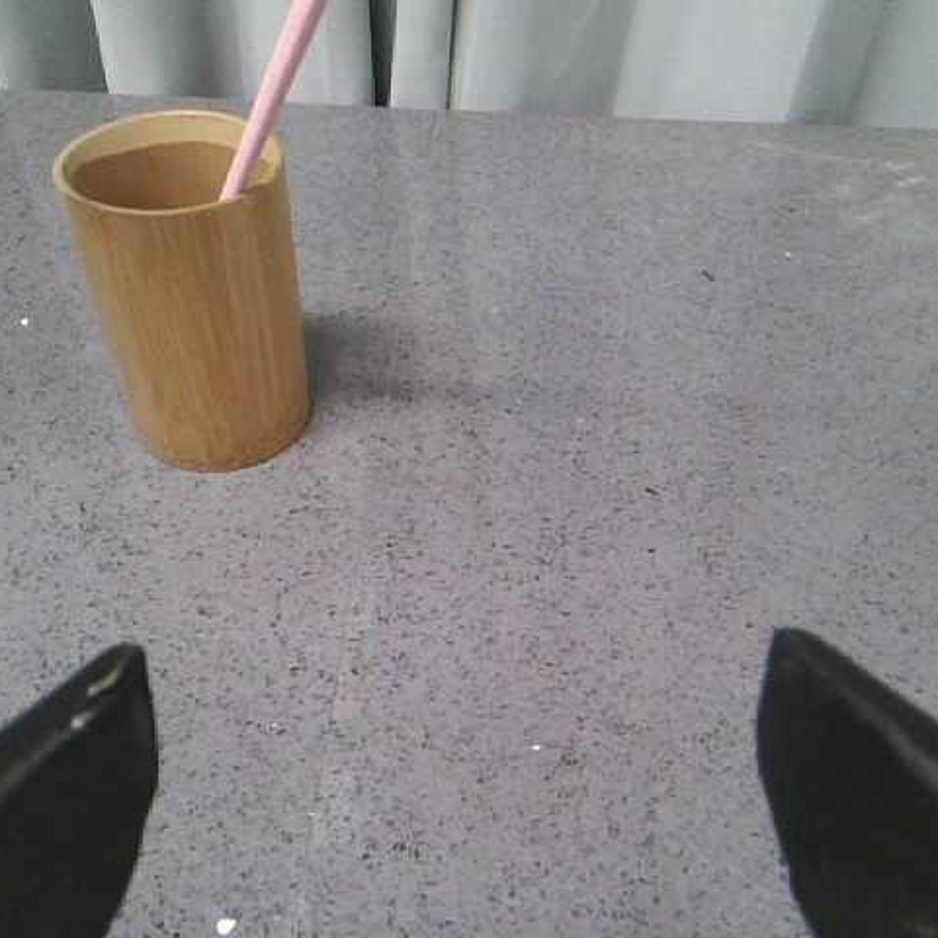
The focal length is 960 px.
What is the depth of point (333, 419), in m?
0.447
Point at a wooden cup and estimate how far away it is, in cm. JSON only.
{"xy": [190, 268], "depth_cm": 34.3}
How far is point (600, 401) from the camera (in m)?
0.460
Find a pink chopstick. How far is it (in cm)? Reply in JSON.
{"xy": [280, 86], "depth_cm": 30.2}
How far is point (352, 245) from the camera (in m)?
0.554
